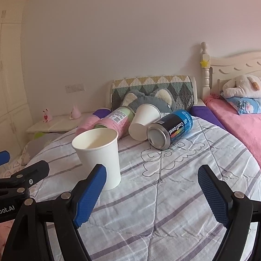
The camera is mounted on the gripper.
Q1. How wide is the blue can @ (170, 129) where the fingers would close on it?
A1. 6.0 cm

